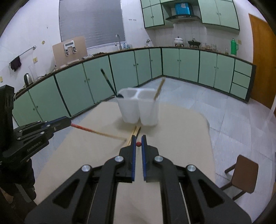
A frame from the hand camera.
Prompt: Between the holder at (139,108) and point (212,47), which is further from where the shot was taken?
Response: point (212,47)

Prompt: Between point (215,137) and point (130,26), which is further from where the shot was taken?
Response: point (130,26)

Prompt: Between point (195,136) and point (156,83), which is further from where the shot was taken?
Response: point (156,83)

Prompt: Between point (70,115) and point (134,60), which is further from where the shot was taken?
Response: point (134,60)

